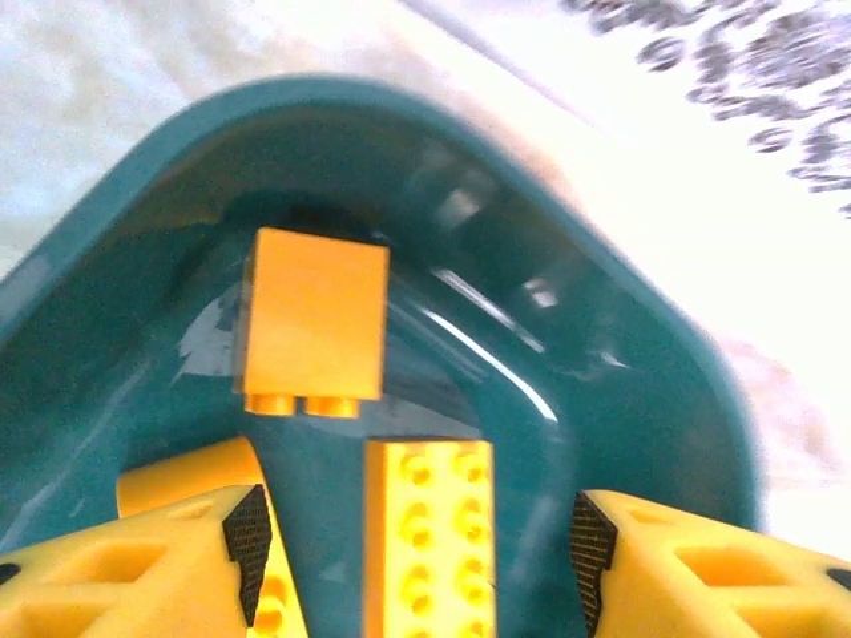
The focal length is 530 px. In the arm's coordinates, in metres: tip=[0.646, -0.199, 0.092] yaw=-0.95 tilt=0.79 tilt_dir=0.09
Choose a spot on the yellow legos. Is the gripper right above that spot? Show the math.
Yellow legos: pixel (313, 326)
Where the gripper would land: (320, 482)
Gap right in the picture ≈ -0.011 m
Gap up in the picture ≈ 0.039 m
Picture right, in the arm's axes = (cos(yaw), sin(yaw)) = (cos(-0.95), sin(-0.95)) = (0.582, -0.813)
Picture up, in the arm's axes = (-sin(yaw), cos(yaw)) = (0.813, 0.582)
Move = gap right × picture right + gap up × picture up = -0.011 × (0.582, -0.813) + 0.039 × (0.813, 0.582) = (0.025, 0.032) m
New position = tip + move = (0.646, -0.199) + (0.025, 0.032) = (0.671, -0.167) m
Distance to move = √(0.025² + 0.032²) = 0.041 m
Lined up (within 0.02 m)? 0.041 ≥ 0.02, so no
